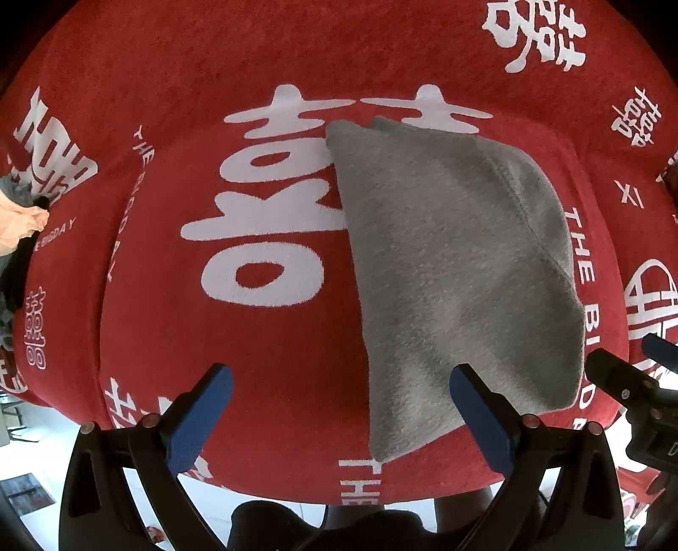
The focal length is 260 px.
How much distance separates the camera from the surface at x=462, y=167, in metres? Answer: 0.173m
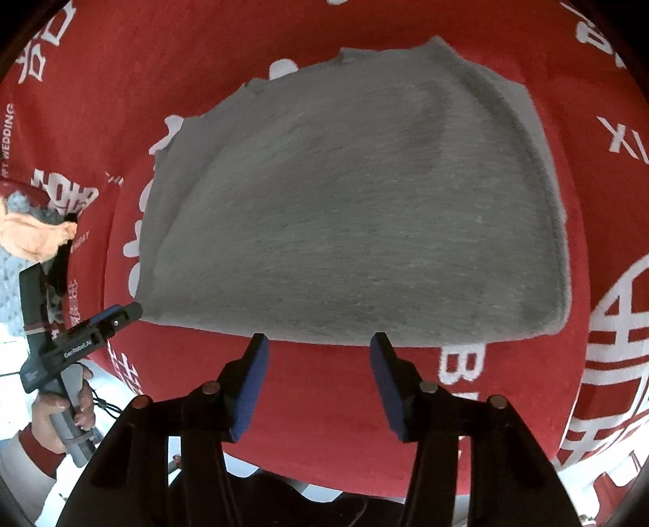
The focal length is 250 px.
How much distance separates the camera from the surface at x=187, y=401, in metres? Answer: 0.068m
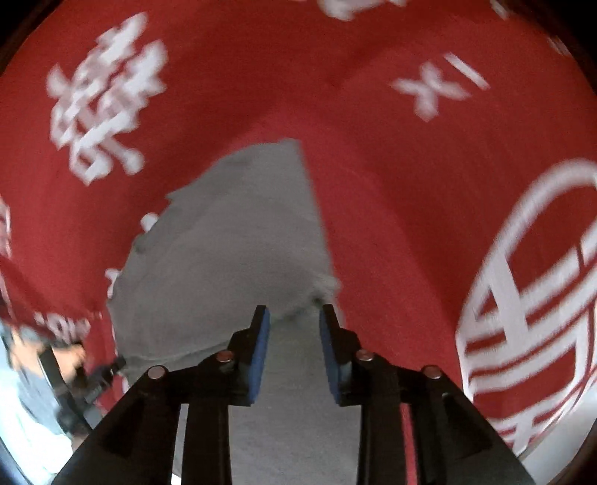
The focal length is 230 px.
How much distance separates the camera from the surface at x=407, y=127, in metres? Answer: 0.167m
